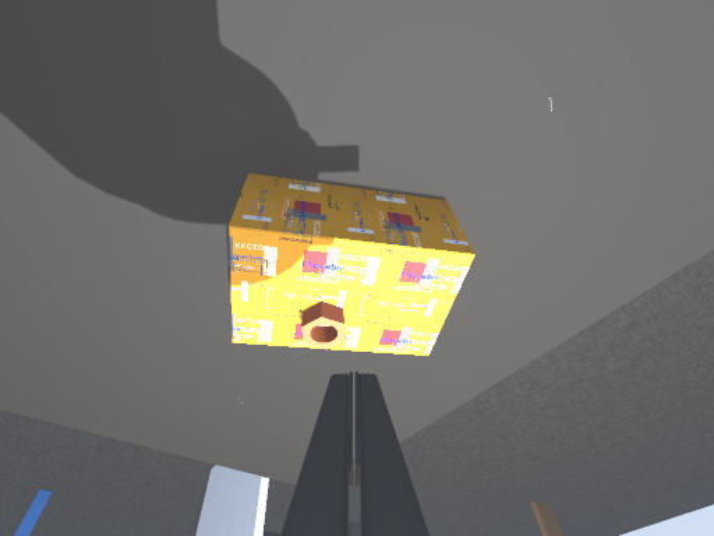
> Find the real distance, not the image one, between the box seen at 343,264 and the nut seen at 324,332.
2.1 in
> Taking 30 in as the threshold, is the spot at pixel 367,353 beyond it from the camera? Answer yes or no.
no
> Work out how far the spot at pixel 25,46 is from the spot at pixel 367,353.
12.7 in
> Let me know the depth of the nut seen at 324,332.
9.4 in
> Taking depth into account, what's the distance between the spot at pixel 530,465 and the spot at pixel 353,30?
112.9 in
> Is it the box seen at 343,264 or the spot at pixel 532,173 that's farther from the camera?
the spot at pixel 532,173
